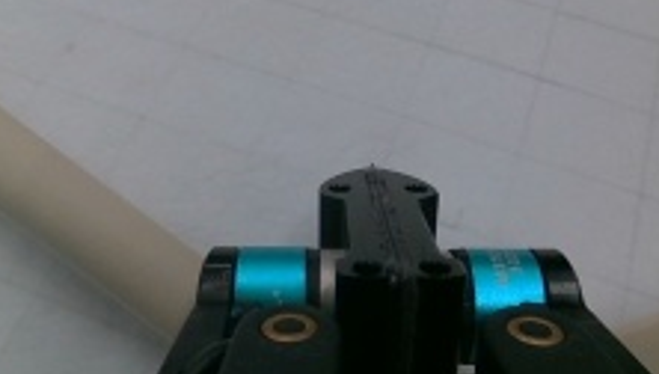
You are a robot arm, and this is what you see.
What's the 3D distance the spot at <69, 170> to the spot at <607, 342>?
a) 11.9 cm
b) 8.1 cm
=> b
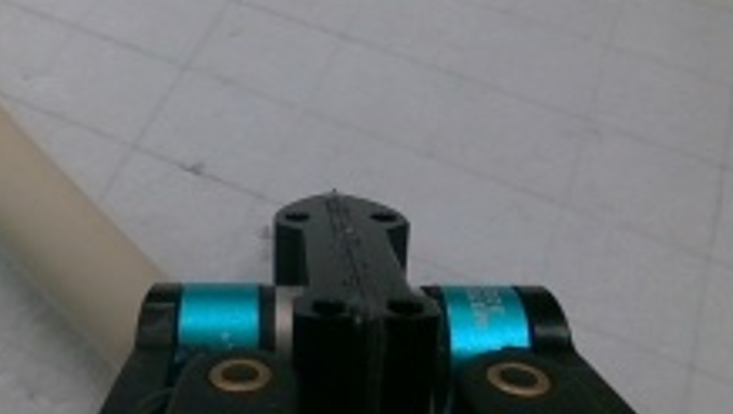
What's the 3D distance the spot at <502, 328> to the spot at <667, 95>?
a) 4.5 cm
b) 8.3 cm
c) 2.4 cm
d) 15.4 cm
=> b
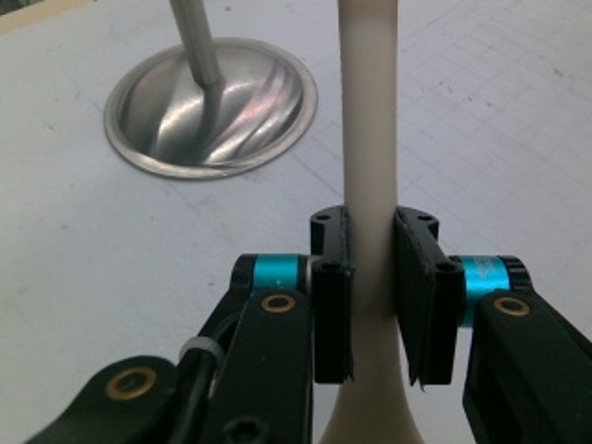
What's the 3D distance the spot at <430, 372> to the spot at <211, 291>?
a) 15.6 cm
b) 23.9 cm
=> a
